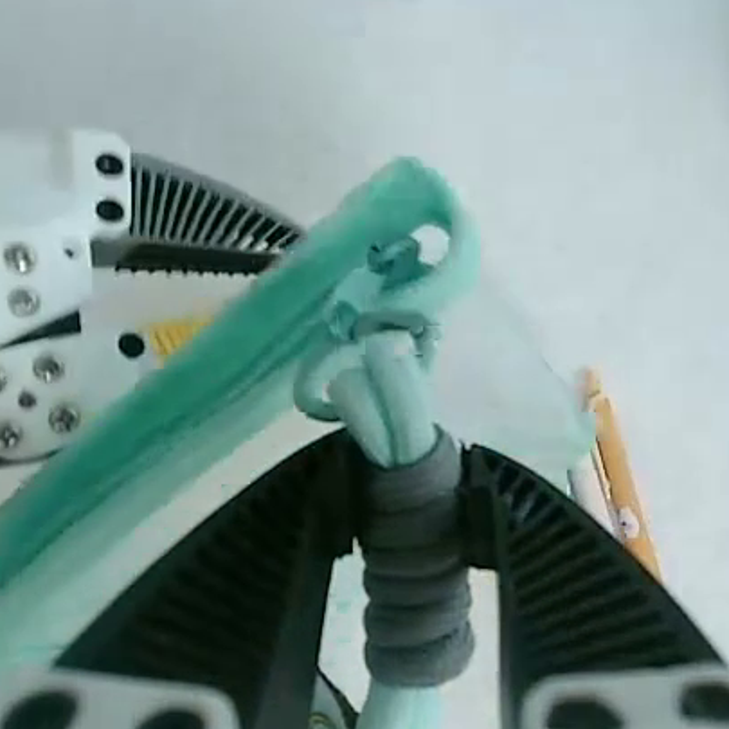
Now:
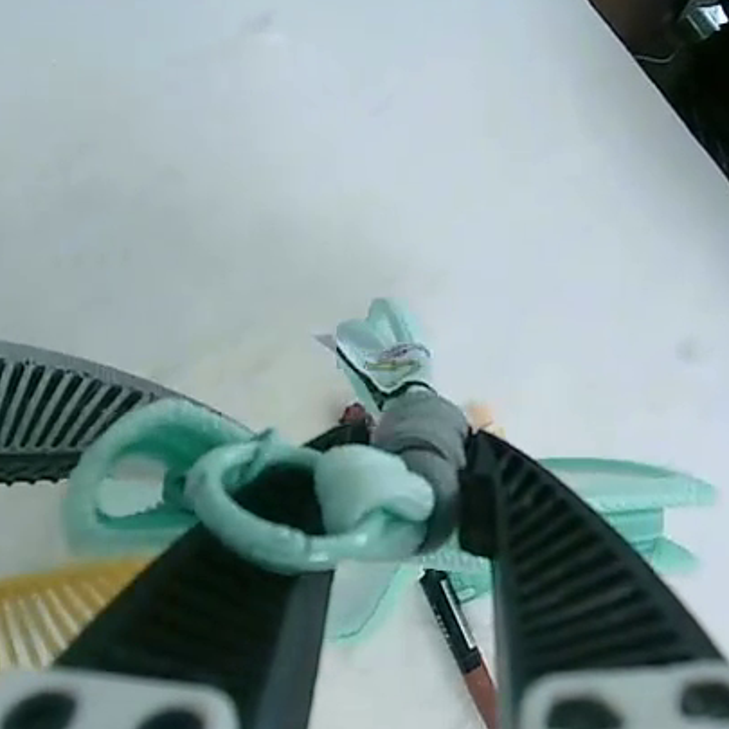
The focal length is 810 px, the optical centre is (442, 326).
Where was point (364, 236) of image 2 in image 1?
[498, 198]
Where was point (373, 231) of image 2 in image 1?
[506, 193]
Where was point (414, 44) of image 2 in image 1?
[563, 13]
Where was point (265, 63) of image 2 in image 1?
[420, 23]
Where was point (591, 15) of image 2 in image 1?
out of view
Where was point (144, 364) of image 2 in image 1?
hidden
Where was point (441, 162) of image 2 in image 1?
[577, 133]
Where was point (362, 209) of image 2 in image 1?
[498, 172]
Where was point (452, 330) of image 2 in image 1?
[572, 295]
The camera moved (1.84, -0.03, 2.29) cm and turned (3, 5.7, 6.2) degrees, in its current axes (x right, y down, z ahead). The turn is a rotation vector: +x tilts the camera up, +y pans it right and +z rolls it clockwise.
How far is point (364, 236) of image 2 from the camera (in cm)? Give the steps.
In image 1: (498, 198)
Lens distortion: small
With the camera's turn undone = (498, 198) rotated by (-3, -5.7, -6.2) degrees = (406, 240)
Shift in x = 406 - 364 = 42 px
Pixels from centre = 406 - 442 = -36 px
Depth = (focal length * move right - pixels from centre * move ahead) / shift = (810 * 1.84 - (-36) * 2.29) / 42 = (1490.4 - (-82.44)) / 42 = 1572.84 / 42 = 37.4 cm
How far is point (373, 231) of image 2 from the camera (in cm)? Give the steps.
In image 1: (506, 193)
Lens distortion: small
With the camera's turn undone = (506, 193) rotated by (-3, -5.7, -6.2) degrees = (413, 235)
Shift in x = 413 - 373 = 40 px
Pixels from centre = 413 - 442 = -29 px
Depth = (focal length * move right - pixels from centre * move ahead) / shift = (810 * 1.84 - (-29) * 2.29) / 40 = (1490.4 - (-66.41)) / 40 = 1556.81 / 40 = 38.9 cm
